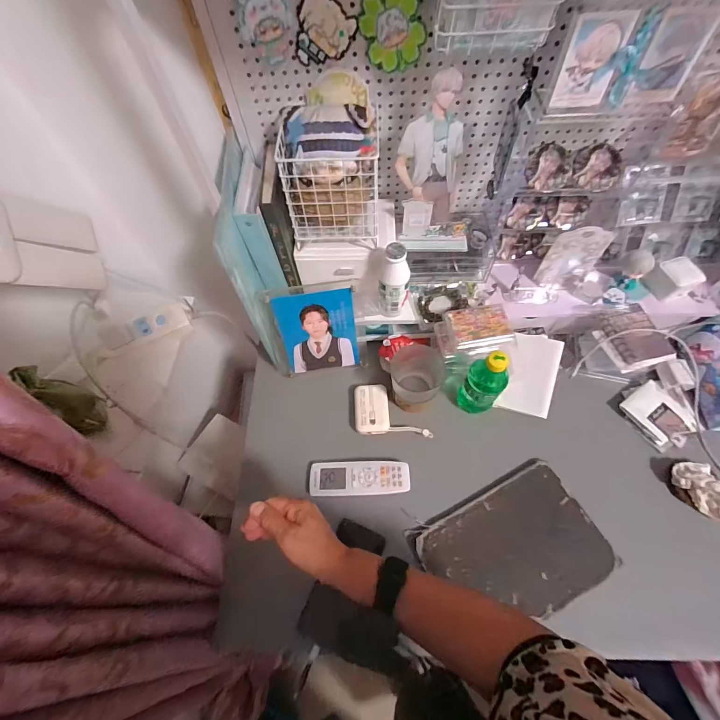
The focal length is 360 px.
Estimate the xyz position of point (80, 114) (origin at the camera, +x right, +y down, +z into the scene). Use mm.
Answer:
(-411, -360, 531)

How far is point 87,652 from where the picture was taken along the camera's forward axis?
0.30m

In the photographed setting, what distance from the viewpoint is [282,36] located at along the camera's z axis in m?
0.45

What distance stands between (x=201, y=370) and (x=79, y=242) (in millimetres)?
546

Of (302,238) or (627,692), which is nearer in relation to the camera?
(627,692)

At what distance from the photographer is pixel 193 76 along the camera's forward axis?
18.03 inches

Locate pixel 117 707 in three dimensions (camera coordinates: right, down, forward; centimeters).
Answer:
(-22.4, 32.1, 33.5)

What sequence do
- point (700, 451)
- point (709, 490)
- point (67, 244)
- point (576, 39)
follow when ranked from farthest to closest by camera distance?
point (700, 451), point (709, 490), point (576, 39), point (67, 244)

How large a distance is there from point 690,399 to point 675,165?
1.309 ft

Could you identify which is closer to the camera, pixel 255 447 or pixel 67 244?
pixel 67 244

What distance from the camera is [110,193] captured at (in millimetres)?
602

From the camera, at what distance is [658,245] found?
2.251ft

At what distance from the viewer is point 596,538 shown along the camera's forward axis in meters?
0.53

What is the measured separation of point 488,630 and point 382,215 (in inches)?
22.78

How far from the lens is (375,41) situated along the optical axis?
453 millimetres

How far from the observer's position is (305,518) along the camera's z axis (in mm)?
403

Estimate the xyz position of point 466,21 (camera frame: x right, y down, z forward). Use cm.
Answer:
(11.1, -35.2, 37.7)

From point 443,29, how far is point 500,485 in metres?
0.60

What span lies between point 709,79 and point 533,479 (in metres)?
0.59

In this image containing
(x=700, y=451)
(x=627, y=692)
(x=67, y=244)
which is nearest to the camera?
(x=627, y=692)

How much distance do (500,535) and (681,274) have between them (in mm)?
542

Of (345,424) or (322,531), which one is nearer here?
(322,531)

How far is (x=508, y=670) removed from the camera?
301 millimetres
